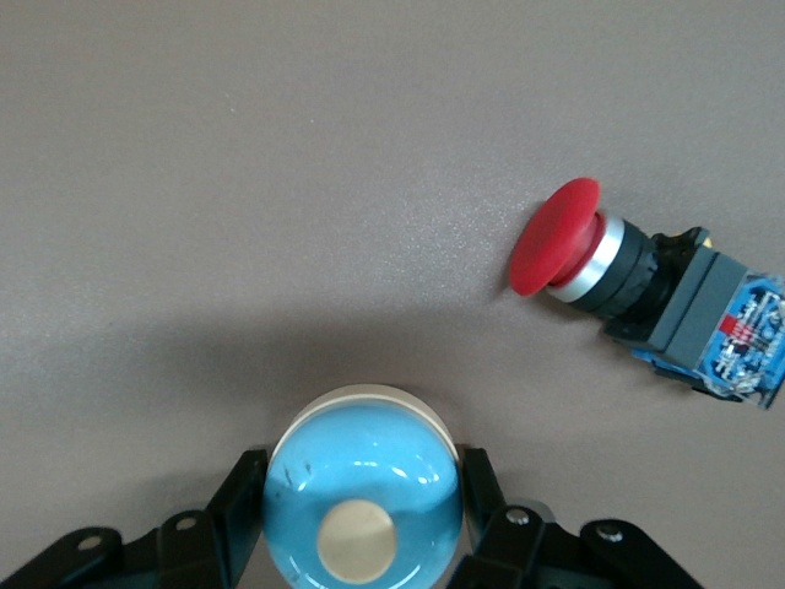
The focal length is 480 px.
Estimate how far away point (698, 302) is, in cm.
12.7
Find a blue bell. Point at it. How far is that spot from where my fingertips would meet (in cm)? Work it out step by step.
Where the fingertips would meet: pixel (363, 469), depth ≈ 16.4 cm
Blue bell: pixel (362, 491), depth ≈ 12.4 cm
Ahead = object depth - fingertip depth = 12.4 - 16.4 = -4.0 cm
Right of the fingertips ≈ 0.2 cm
Down from the fingertips ≈ -0.9 cm
Straight-line distance = √(ahead² + right² + down²) = √((-4.0)² + 0.2² + (-0.9)²) = 4.1 cm
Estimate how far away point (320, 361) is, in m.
0.156
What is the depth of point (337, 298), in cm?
15.6
